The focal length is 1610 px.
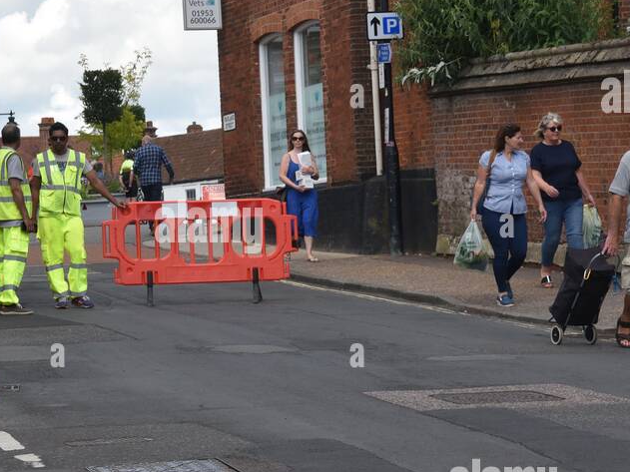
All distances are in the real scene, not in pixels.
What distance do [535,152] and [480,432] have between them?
8.88 meters

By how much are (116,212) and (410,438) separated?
9.28 m

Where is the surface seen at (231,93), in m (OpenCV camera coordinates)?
(-1.64, -2.79, 31.58)

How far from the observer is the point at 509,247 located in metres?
17.3

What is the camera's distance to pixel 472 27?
23.1m

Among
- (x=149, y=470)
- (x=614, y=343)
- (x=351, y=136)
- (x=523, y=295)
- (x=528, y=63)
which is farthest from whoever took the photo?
(x=351, y=136)

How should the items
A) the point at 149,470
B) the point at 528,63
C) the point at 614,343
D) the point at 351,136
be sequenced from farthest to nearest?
the point at 351,136 > the point at 528,63 > the point at 614,343 > the point at 149,470

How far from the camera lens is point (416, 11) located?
2373 centimetres

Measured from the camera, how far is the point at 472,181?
23348 millimetres

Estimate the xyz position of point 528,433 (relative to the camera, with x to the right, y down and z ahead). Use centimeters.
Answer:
(125, 116, 954)

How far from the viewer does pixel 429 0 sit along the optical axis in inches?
921

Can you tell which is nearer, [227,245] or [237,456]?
[237,456]

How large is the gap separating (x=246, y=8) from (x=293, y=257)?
700 centimetres

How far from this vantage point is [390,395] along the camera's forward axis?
37.3 ft

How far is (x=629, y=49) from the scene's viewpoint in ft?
65.4

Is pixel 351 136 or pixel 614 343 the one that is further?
pixel 351 136

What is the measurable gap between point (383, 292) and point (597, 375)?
771 cm

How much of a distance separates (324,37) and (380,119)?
2455mm

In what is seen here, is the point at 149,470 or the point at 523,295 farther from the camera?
the point at 523,295

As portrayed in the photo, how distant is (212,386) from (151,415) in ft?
4.52

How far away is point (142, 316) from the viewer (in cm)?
1727

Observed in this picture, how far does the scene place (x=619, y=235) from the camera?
1396 cm

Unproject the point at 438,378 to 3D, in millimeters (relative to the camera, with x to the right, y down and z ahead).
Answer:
(933, 1079, 12254)
